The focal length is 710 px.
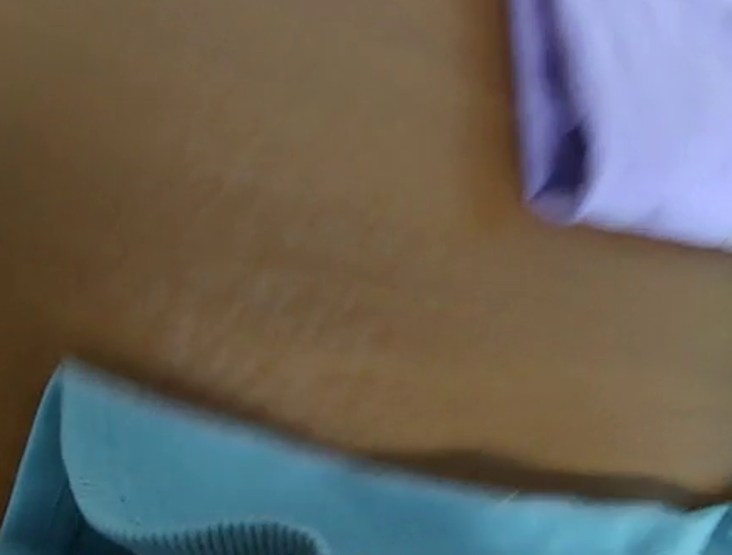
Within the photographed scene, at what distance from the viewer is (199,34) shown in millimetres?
169

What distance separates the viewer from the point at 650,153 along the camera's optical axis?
0.213 meters

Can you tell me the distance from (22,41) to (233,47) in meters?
0.055

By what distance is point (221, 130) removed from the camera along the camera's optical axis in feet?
0.558

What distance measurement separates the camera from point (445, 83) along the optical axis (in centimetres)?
21.1

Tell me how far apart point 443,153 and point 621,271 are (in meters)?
0.090

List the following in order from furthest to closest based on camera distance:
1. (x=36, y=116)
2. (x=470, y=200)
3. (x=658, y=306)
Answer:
(x=658, y=306)
(x=470, y=200)
(x=36, y=116)

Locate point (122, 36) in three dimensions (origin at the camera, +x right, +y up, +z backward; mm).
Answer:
(-59, 58, -157)

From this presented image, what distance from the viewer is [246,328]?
0.556 feet

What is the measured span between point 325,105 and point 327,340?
6.2 centimetres

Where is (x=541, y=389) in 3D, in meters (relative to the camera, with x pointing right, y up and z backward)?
(0.056, -0.036, -0.221)

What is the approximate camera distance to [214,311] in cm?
16.5

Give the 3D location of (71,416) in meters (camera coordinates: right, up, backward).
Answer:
(-0.061, -0.030, -0.138)

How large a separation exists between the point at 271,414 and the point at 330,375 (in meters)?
0.019

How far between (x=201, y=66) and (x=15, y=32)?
0.048 m

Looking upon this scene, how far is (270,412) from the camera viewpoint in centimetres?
17.1

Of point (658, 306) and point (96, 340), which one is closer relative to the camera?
point (96, 340)

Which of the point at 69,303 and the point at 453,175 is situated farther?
the point at 453,175

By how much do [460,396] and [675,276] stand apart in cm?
12.5

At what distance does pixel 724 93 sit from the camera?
0.808ft

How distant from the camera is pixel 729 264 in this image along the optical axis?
0.297 m

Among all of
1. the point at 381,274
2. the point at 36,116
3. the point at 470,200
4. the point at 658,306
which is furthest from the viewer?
the point at 658,306
